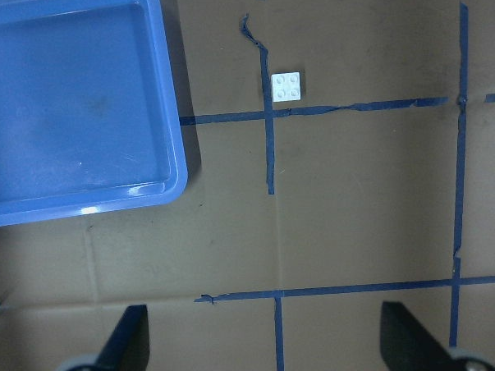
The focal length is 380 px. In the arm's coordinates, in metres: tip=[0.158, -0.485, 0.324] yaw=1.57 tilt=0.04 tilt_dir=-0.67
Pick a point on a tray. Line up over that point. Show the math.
Tray: pixel (72, 108)
Spot straight below the gripper: (250, 187)
Gap right in the picture ~ -0.220 m
Gap up in the picture ~ 0.104 m
Picture right, in the arm's axes = (cos(yaw), sin(yaw)) = (cos(1.57), sin(1.57)) = (0.001, 1.000)
Picture up, in the arm's axes = (-sin(yaw), cos(yaw)) = (-1.000, 0.001)
Move = gap right * picture right + gap up * picture up = -0.220 * (0.001, 1.000) + 0.104 * (-1.000, 0.001) = (-0.104, -0.220) m
Goal = tip + move = (0.158, -0.485) + (-0.104, -0.220) = (0.054, -0.705) m
Distance to move = sqrt((-0.104)**2 + (-0.220)**2) = 0.243 m
Already lined up (within 0.02 m)? 0.243 >= 0.02, so no
